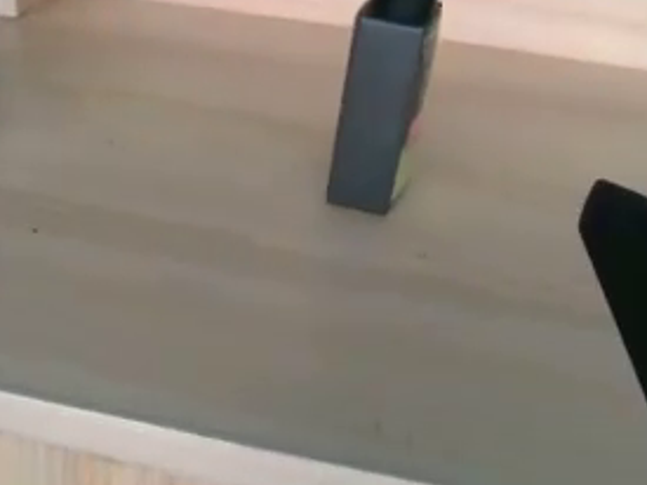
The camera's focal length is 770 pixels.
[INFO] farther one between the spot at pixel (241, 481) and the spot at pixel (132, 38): the spot at pixel (132, 38)
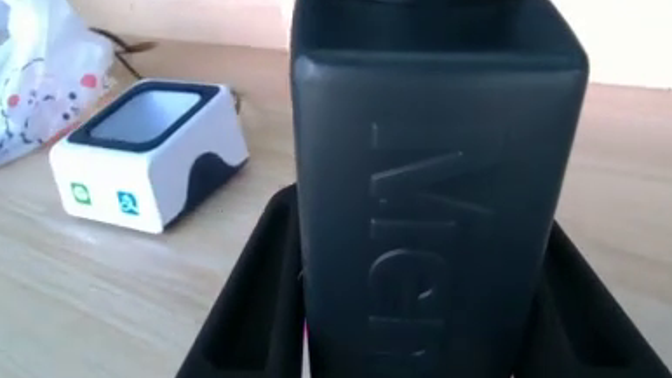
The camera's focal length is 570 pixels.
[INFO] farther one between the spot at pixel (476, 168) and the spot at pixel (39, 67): the spot at pixel (39, 67)
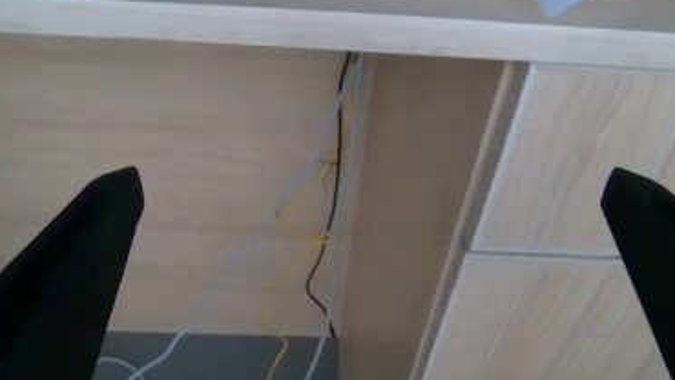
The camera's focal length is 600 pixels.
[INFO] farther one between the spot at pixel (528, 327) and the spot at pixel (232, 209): the spot at pixel (232, 209)
